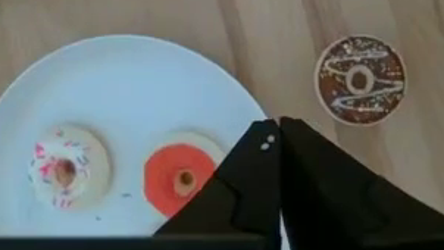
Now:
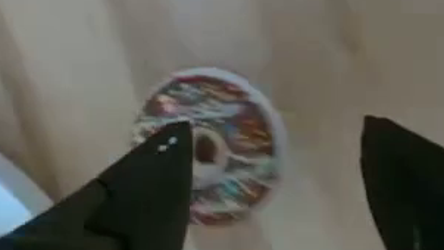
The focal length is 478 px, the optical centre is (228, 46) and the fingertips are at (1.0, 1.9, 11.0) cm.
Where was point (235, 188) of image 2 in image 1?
[382, 99]
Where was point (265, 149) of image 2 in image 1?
[400, 76]
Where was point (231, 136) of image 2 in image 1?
[382, 68]
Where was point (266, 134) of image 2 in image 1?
[399, 69]
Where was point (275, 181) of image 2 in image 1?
[402, 96]
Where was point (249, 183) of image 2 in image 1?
[389, 95]
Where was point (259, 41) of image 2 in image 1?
[394, 23]
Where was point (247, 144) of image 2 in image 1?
[391, 73]
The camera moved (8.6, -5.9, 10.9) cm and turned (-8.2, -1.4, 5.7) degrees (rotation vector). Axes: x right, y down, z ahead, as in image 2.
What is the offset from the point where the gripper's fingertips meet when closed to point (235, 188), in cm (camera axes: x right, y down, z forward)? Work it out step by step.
Match in image 1: (382, 99)
Lens distortion: small
Corrected for the turn = (382, 99) rotated by (8.2, 1.4, -5.7) degrees = (396, 14)
Parallax in y = 14 − 188 = -174 px
Pixels from centre = 14 − 46 = -32 px
Depth = (focal length × move down − pixels from centre × move ahead) / parallax = (478 × (-5.9) − (-32) × 10.9) / (-174) = (-2820.2 − (-348.8)) / (-174) = -2471.4 / (-174) = 14.2 cm
Right of the camera = (x − centre x) × depth / focal length = (235 − 228) × 14.2 / 478 = 0.2 cm
Down from the camera = (y − centre y) × depth / focal length = (188 − 46) × 14.2 / 478 = 4.2 cm
Offset = (right, down, depth) − fingertips = (0.2, 4.2, 14.2) − (1.0, 1.9, 11.0) = (-0.8, 2.3, 3.2) cm
If I closed now, would that point be between the fingertips? no
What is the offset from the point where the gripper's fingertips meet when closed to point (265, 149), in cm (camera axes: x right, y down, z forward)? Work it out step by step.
Match in image 1: (400, 76)
Lens distortion: small
Corrected for the turn = (400, 76) rotated by (8.2, 1.4, -5.7) degrees = (413, -11)
Parallax in y = -11 − 149 = -160 px
Pixels from centre = -11 − 46 = -57 px
Depth = (focal length × move down − pixels from centre × move ahead) / parallax = (478 × (-5.9) − (-57) × 10.9) / (-160) = (-2820.2 − (-621.3)) / (-160) = -2198.9 / (-160) = 13.7 cm
Right of the camera = (x − centre x) × depth / focal length = (265 − 228) × 13.7 / 478 = 1.1 cm
Down from the camera = (y − centre y) × depth / focal length = (149 − 46) × 13.7 / 478 = 3.0 cm
Offset = (right, down, depth) − fingertips = (1.1, 3.0, 13.7) − (1.0, 1.9, 11.0) = (0.1, 1.1, 2.7) cm
If I closed now, would that point be between the fingertips? no
